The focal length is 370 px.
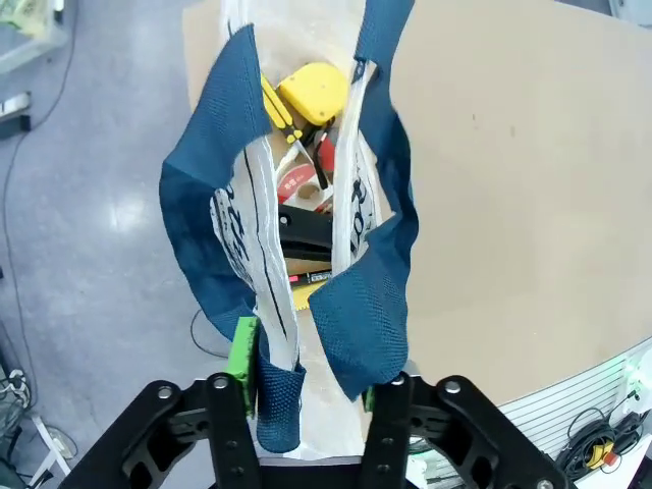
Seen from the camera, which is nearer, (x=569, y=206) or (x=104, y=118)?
(x=569, y=206)

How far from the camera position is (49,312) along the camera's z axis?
4.100 feet

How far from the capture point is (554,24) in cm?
36.8

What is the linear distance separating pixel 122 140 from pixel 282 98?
106.2 cm

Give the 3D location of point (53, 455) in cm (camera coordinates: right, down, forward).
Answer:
(-147.7, 111.9, 137.0)

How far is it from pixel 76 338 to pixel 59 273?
29.3 cm

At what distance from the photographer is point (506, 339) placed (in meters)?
0.473

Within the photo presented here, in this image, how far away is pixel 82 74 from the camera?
105.3cm

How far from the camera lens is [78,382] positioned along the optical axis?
1340mm

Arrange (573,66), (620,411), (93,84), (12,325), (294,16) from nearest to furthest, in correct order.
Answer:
(294,16)
(573,66)
(620,411)
(93,84)
(12,325)

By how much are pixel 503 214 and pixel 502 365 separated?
22.7cm

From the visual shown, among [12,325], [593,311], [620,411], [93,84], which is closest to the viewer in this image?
[593,311]

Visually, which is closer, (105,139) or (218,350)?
(105,139)

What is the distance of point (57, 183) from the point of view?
1.138 m

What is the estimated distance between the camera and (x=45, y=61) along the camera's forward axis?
1.010 meters

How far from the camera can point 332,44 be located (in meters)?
0.352

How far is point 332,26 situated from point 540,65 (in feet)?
0.904

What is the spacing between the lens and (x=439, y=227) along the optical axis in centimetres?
42.1

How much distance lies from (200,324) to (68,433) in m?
1.088

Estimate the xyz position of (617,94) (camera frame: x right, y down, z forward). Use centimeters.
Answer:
(44.8, -23.8, 40.0)

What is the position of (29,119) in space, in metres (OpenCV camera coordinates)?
(-1.180, -0.517, 1.057)

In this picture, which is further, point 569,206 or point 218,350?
point 218,350

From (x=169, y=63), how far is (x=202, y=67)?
956 millimetres
